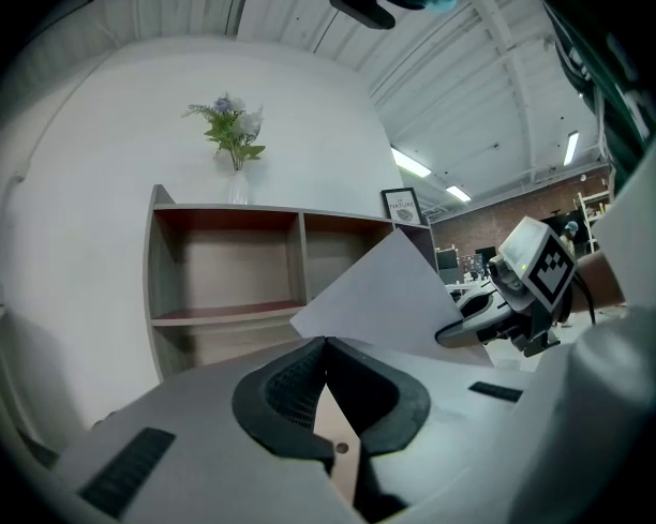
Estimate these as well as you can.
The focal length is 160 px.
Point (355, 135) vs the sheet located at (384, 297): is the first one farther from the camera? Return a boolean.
true
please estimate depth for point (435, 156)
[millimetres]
Approximately 2417 mm.
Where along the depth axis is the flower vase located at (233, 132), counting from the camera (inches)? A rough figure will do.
It's 12 in away.
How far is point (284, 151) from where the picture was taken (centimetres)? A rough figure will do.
Maybe 51 cm.
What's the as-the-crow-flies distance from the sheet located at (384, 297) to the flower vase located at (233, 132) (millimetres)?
~488 mm
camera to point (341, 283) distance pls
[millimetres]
216 mm.
